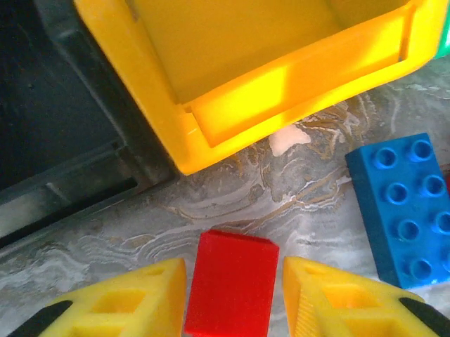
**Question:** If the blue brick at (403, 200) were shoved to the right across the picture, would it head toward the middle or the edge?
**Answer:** the edge

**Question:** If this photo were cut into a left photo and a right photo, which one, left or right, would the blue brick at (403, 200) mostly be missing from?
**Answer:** left

